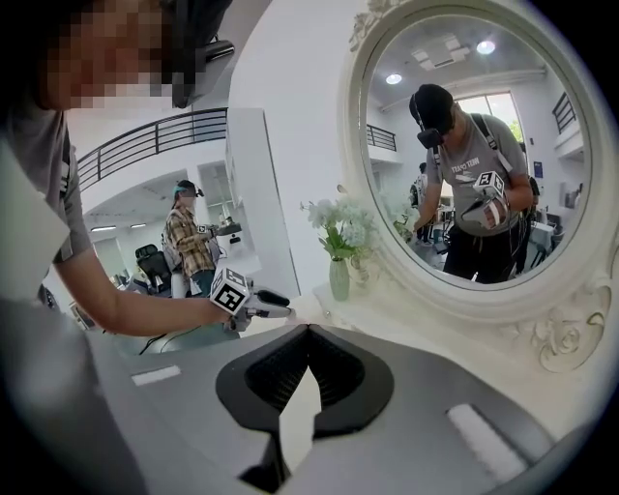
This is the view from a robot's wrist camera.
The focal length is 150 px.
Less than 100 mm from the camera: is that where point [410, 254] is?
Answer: Nope.
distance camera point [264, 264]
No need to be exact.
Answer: Approximately 1067 mm.
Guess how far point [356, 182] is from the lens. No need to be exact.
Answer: Approximately 334 mm.
